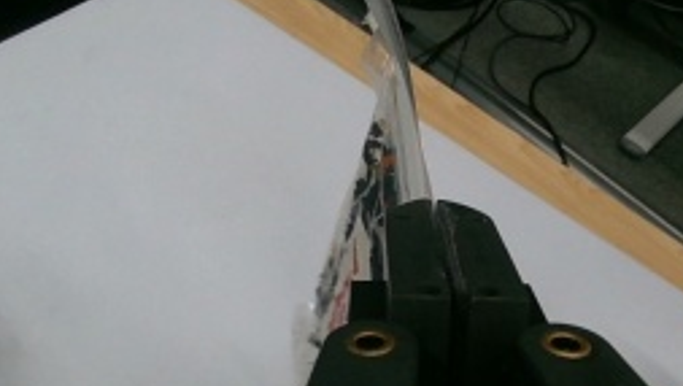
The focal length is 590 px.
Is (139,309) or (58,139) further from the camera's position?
(58,139)

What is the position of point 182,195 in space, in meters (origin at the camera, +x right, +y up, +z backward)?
(-0.124, -0.003, -0.470)

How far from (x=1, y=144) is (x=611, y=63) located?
1.501 metres

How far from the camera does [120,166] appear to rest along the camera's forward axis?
48.4 cm

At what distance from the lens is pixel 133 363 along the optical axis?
39.0 cm

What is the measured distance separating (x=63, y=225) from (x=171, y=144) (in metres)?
0.105

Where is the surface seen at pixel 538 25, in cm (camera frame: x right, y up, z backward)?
(55.4, 46.8, -163.8)

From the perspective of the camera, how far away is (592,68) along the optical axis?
1548 millimetres

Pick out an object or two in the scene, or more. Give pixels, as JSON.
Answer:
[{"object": "clear film", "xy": [390, 68]}]

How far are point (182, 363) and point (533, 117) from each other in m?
1.227

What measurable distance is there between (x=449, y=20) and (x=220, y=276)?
136.5 centimetres

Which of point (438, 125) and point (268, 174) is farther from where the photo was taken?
point (438, 125)

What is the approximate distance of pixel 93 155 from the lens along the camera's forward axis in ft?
1.603

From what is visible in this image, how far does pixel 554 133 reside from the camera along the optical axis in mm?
1399

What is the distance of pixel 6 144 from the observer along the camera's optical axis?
491mm

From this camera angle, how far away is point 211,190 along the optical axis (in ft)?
1.556

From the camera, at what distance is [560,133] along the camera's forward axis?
1.403 metres

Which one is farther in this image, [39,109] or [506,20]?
[506,20]
